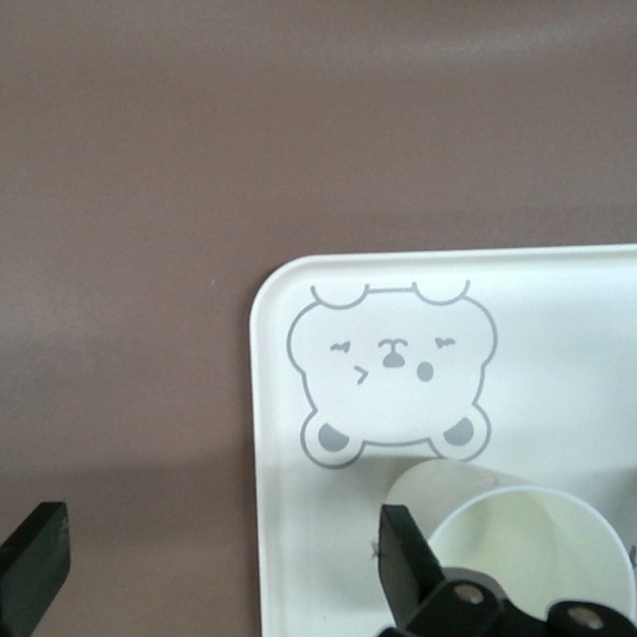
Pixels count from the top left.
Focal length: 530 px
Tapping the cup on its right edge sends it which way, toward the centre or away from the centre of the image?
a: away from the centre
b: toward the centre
b
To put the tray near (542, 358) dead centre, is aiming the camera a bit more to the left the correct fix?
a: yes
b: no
b
